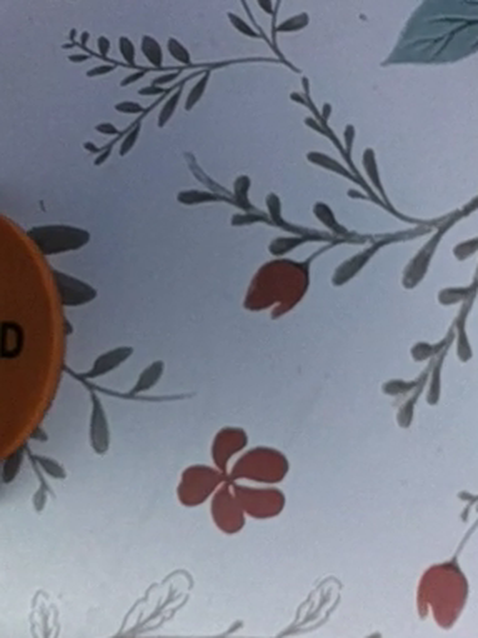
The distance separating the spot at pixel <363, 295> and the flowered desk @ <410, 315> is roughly 8 mm.
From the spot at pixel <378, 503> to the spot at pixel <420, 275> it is 36 mm.
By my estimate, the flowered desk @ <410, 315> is 84 mm from the camera.
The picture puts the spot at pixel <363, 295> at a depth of 85 mm.
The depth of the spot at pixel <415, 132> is 86 mm.
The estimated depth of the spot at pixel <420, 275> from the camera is 85 mm.
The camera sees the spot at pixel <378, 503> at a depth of 83 mm.
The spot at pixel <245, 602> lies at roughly 85 mm from the camera.
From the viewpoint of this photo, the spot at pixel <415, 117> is 86 mm away.
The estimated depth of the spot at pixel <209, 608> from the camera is 85 mm.
